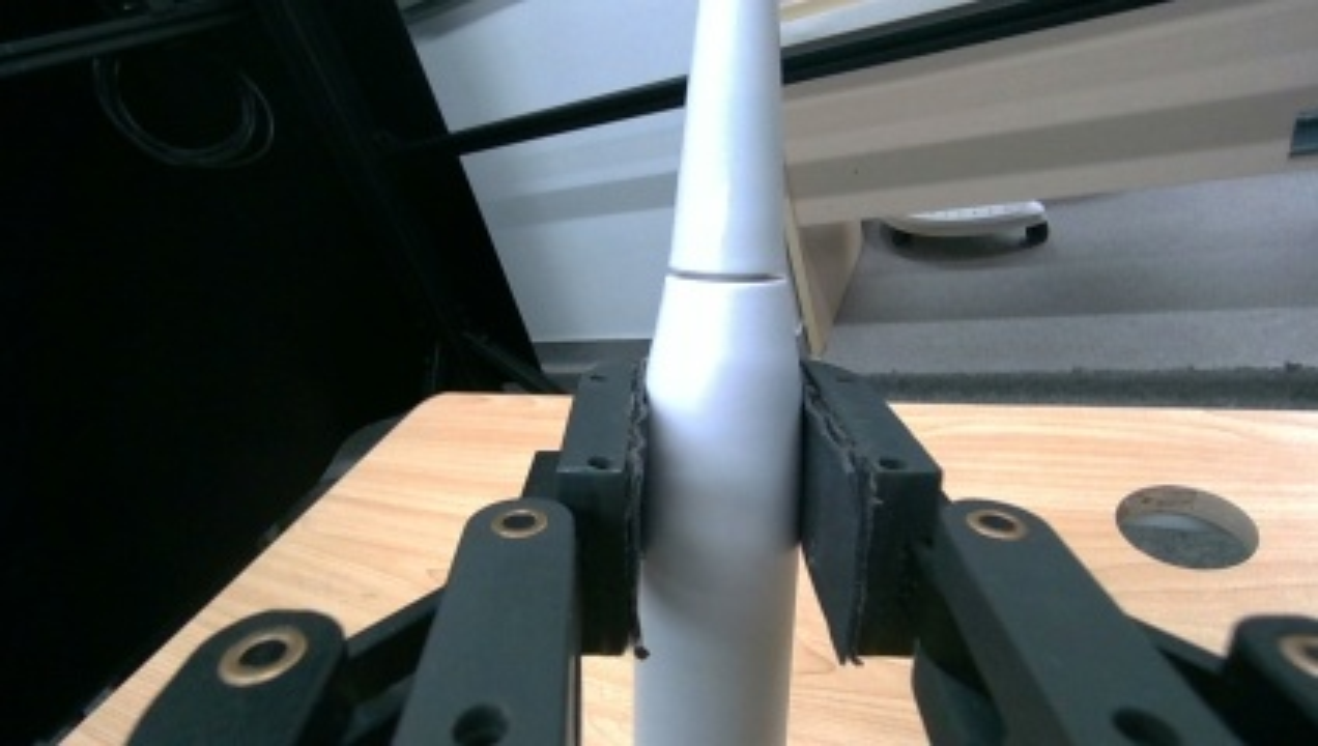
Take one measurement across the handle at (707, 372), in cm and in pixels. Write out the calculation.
Physical size: about 2.1 cm
Opposite edges: (647, 371), (800, 375)
Size in pixels = sqrt((800 - 647)^2 + (375 - 371)^2) = 153 px
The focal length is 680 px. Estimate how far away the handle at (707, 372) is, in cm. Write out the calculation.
Distance = focal length * physical size / size in pixels = 680 * 2.1 / 153 = 9.3 cm
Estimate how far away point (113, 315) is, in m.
1.010
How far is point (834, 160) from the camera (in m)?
1.281
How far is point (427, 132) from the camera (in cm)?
136.4
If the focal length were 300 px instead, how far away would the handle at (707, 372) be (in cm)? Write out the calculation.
Distance = focal length * physical size / size in pixels = 300 * 2.1 / 153 = 4.1 cm
